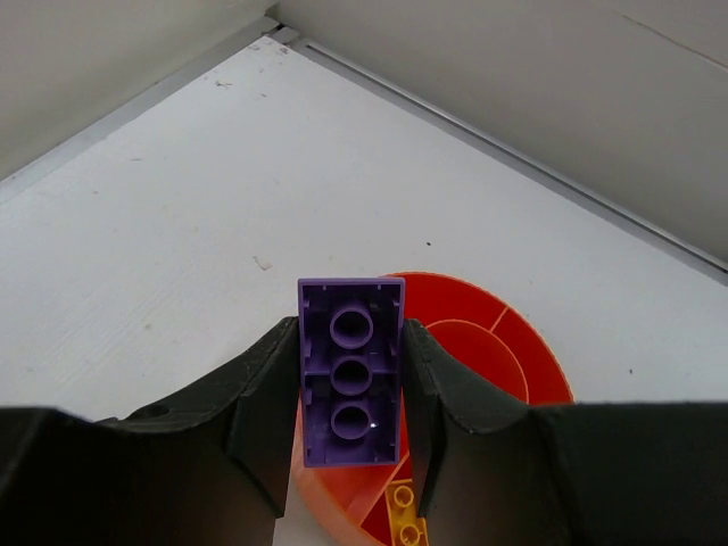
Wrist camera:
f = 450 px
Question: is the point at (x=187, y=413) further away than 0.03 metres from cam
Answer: Yes.

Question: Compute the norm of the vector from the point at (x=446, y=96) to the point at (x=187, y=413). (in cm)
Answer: 55.5 centimetres.

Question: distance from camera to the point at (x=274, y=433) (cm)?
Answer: 10.2 centimetres.

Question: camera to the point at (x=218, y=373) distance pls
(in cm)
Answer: 9.6 centimetres.

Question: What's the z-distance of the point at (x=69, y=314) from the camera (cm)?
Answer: 28.7 centimetres.

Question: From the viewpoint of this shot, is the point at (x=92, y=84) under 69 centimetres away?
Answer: Yes.

